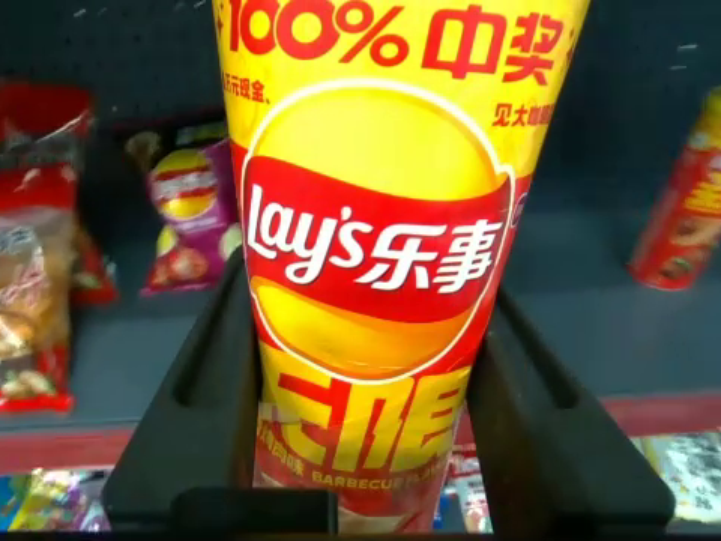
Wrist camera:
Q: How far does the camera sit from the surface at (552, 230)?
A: 65.4 cm
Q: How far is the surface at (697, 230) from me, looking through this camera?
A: 53.0 cm
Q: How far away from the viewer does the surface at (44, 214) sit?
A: 50.1 cm
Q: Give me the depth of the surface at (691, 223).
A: 52.9 cm
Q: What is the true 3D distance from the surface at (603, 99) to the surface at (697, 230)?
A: 18.5 cm
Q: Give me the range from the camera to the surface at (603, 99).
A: 60.2 cm
